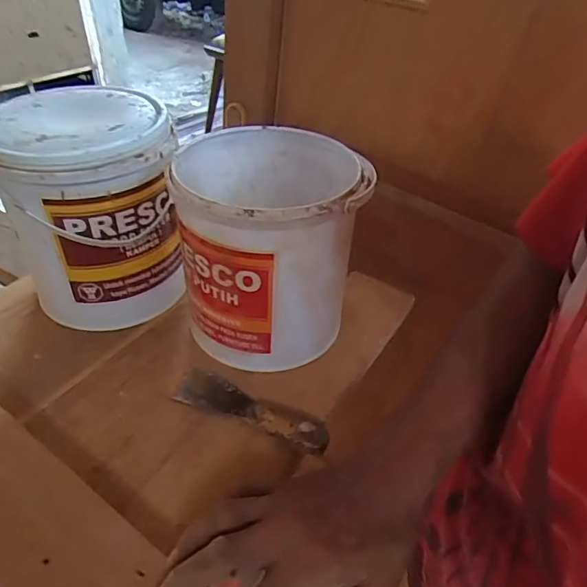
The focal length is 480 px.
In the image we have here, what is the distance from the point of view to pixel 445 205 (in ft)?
2.292

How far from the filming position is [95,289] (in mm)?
498

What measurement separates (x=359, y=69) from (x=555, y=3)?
0.235 m

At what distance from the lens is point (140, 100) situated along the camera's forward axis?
1.629 ft

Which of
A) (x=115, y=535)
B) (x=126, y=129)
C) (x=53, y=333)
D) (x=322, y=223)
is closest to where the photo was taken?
(x=115, y=535)

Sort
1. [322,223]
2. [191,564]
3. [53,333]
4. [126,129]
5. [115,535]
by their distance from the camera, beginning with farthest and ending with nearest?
[53,333], [126,129], [322,223], [115,535], [191,564]

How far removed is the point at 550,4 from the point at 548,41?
3.9 centimetres

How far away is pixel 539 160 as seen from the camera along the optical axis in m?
0.634

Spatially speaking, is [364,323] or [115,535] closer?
[115,535]

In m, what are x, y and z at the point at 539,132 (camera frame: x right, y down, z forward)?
(0.314, -0.205, 0.613)

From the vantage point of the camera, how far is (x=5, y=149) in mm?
411

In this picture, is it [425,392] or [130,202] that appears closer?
[425,392]

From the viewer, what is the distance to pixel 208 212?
1.261 feet

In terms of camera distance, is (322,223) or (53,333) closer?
(322,223)

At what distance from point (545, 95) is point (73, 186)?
0.546m

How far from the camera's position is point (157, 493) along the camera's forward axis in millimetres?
399

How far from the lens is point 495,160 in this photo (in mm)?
634

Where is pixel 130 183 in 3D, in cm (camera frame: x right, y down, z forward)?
(-15.1, -10.1, 44.4)

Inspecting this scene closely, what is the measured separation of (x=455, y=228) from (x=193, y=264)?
1.392 feet

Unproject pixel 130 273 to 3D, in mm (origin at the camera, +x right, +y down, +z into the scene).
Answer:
(-170, -21, 504)

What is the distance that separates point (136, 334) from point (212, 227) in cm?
20.3

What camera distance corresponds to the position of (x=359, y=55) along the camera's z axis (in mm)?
671

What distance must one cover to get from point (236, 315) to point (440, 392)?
0.642 ft
